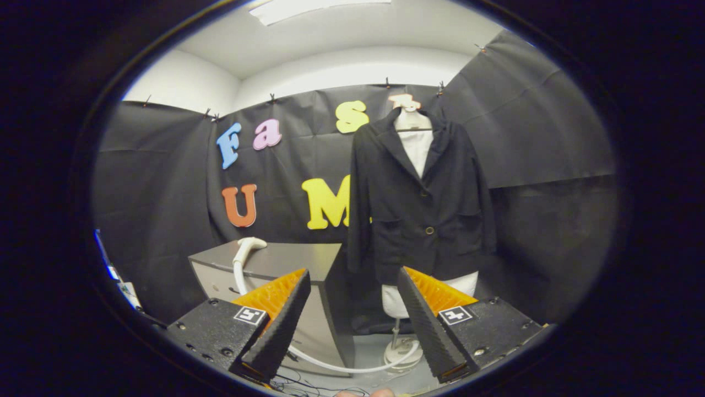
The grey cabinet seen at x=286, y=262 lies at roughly 46.4 cm from the camera.
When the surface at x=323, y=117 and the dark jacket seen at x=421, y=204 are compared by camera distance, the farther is the surface at x=323, y=117.
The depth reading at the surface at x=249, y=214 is 96.4 cm.
